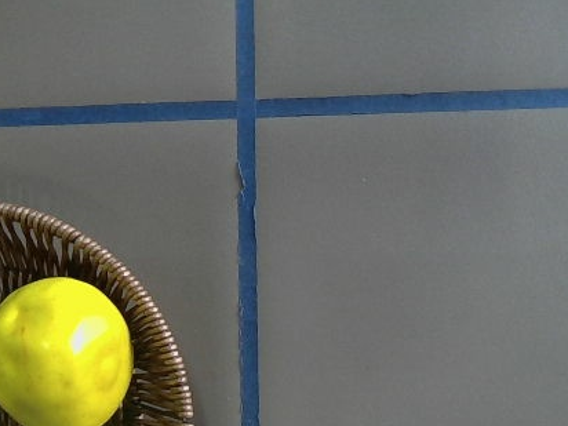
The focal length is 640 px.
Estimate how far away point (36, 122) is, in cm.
35.6
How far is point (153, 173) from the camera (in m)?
0.352
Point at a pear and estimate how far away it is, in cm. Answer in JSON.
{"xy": [53, 356], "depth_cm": 27.6}
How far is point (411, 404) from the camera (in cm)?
34.9
